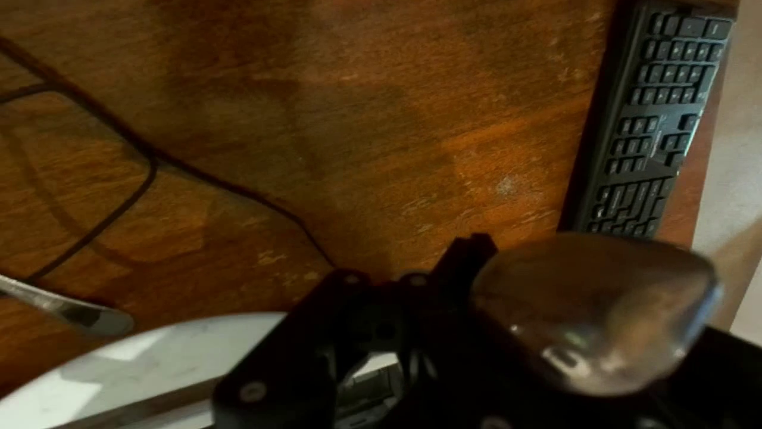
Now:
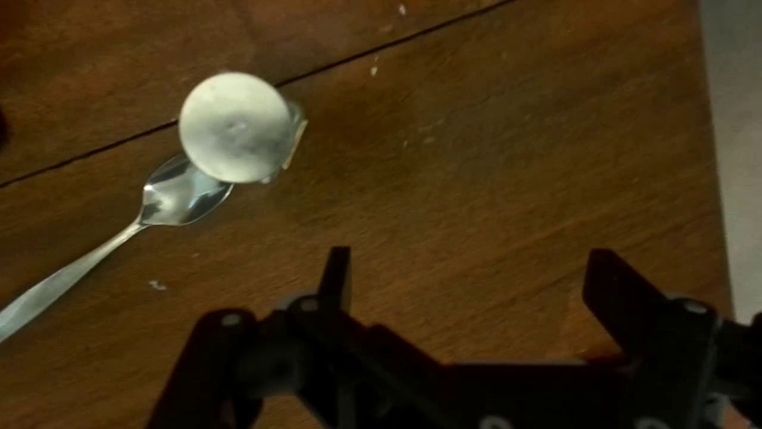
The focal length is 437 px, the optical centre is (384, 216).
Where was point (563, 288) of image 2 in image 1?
out of view
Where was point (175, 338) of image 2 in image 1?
out of view
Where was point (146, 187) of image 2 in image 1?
out of view
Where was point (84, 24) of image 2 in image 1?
out of view
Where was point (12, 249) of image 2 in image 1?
out of view
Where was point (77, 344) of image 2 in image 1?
out of view
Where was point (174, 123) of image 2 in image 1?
out of view
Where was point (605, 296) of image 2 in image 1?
on the gripper
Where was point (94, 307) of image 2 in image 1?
out of view
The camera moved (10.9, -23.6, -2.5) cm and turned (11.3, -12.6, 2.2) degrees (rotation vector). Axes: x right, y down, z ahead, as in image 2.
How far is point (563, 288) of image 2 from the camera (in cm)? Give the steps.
Match in image 1: out of view, so can't triangulate
Depth ≈ 34.1 cm
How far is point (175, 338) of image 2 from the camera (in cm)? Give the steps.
Match in image 1: out of view, so can't triangulate
Depth ≈ 29.6 cm
